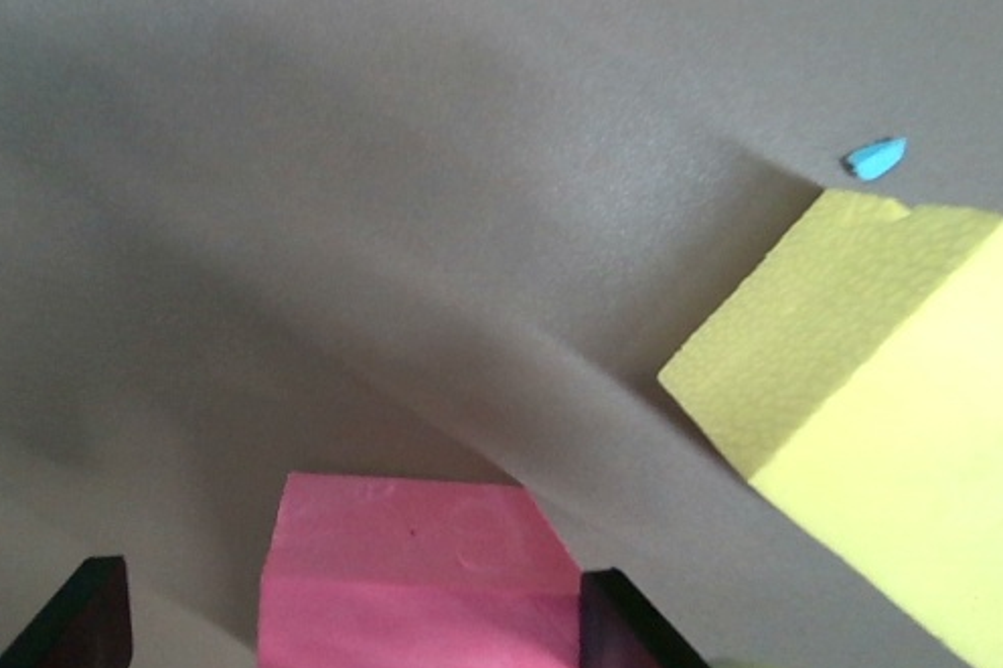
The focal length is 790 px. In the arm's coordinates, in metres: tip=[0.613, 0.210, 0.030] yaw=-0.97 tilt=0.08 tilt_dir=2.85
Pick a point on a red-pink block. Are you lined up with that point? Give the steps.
Red-pink block: pixel (418, 610)
Spot straight below the gripper: (360, 563)
Offset right in the picture ≈ 0.013 m
Offset up in the picture ≈ 0.005 m, after correcting for the viewing angle (in raw pixels, the point is below the landing spot)
Picture right, in the arm's axes = (cos(yaw), sin(yaw)) = (cos(-0.97), sin(-0.97)) = (0.565, -0.825)
Picture up, in the arm's axes = (-sin(yaw), cos(yaw)) = (0.825, 0.565)
Move = offset right × picture right + offset up × picture up = 0.013 × (0.565, -0.825) + 0.005 × (0.825, 0.565) = (0.011, -0.008) m
Goal = tip + move = (0.613, 0.210) + (0.011, -0.008) = (0.624, 0.202) m
Distance to move = √(0.011² + (-0.008)²) = 0.014 m
Lined up (within 0.02 m)? 0.014 < 0.02, so yes
